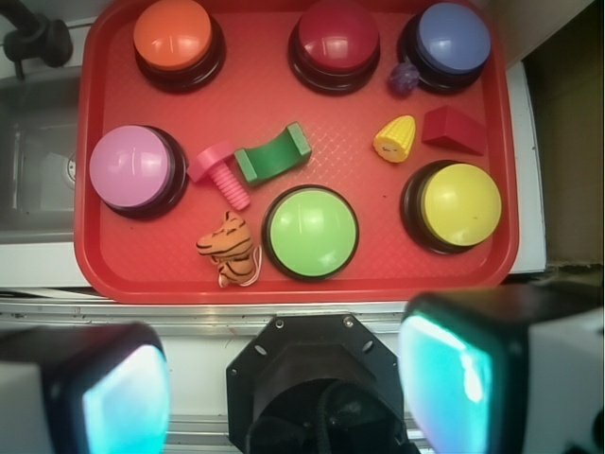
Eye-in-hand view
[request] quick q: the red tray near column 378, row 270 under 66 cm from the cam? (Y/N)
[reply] Y
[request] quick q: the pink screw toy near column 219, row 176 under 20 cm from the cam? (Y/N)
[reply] N
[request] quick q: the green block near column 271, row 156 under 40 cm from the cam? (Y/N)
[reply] Y
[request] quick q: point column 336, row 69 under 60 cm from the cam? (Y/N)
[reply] Y
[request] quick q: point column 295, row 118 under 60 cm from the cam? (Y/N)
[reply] Y
